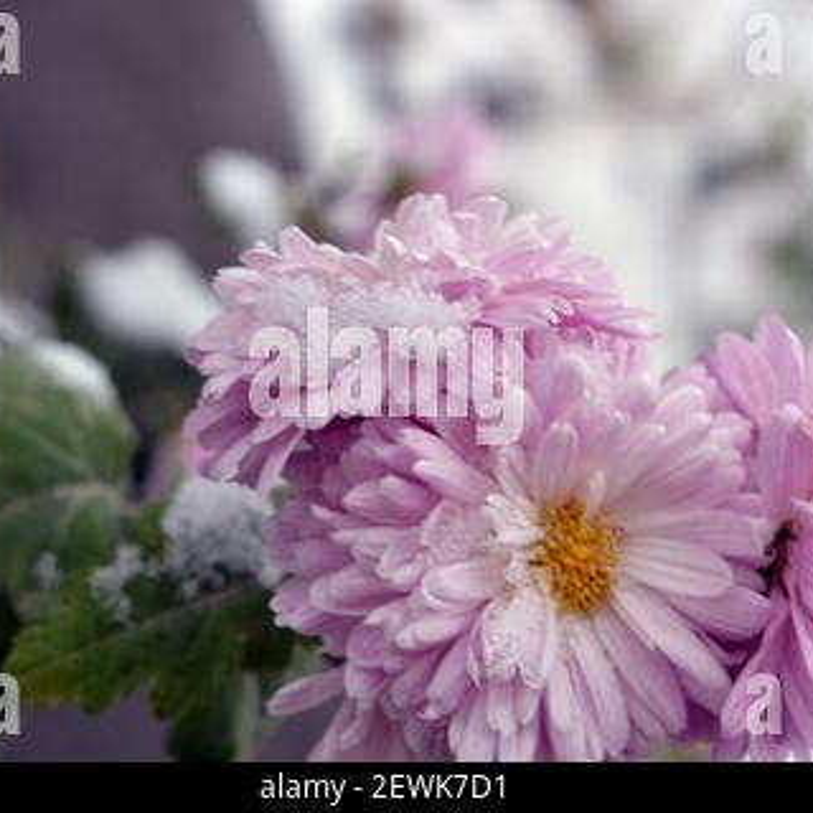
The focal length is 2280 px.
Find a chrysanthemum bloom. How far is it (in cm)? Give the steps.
Location: (522, 570)
Edge pixels: (278, 621), (755, 514)
Size in pixels = sqrt((755 - 278)^2 + (621 - 514)^2) = 489 px
Physical size: about 5.8 cm
Distance = focal length * physical size / size in pixels = 2280 * 5.8 / 489 = 27.0 cm
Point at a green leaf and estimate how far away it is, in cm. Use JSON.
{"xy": [11, 499], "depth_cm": 34.1}
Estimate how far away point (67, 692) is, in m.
0.296
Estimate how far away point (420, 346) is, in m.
0.265
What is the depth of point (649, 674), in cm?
26.9
